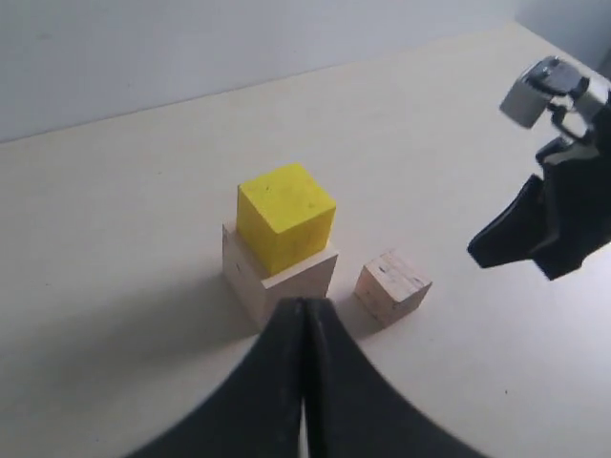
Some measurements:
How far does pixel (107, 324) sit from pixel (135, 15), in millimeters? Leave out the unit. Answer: 352
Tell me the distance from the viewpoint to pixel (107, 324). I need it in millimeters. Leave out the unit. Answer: 437
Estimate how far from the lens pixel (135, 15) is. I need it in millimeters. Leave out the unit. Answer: 553
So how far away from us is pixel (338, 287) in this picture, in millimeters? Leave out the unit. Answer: 499
